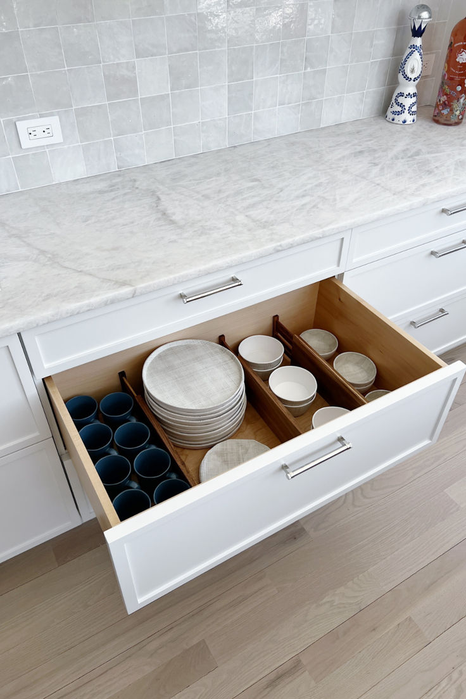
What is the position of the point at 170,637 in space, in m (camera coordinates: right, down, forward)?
(-0.15, 0.70, 1.27)

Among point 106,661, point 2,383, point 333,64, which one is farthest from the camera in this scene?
point 333,64

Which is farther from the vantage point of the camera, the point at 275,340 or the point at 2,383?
the point at 275,340

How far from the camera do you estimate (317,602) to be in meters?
1.33

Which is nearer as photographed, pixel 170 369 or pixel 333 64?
pixel 170 369

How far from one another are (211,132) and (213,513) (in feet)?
3.72

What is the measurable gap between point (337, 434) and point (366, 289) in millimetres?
645

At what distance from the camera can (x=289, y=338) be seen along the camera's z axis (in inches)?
56.6

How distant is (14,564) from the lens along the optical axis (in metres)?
1.41

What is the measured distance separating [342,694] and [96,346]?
96cm

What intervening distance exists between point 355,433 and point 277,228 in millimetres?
507

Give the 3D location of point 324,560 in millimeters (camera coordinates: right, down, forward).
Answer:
(248, 571, 1410)

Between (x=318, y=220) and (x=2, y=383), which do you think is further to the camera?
(x=318, y=220)

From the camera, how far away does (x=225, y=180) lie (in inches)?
56.1

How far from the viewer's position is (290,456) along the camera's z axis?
0.93 m

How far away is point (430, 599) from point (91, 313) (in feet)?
3.63

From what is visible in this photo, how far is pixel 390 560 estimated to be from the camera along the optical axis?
1.41 metres

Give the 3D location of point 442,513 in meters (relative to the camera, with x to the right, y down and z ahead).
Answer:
(0.61, 0.48, 1.52)

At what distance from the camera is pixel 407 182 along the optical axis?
1418 millimetres

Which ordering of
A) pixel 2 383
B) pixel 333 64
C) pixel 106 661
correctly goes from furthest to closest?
1. pixel 333 64
2. pixel 106 661
3. pixel 2 383

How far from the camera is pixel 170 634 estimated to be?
1272 millimetres

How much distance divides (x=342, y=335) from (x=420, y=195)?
1.36 ft

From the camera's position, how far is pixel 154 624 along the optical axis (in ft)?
4.23
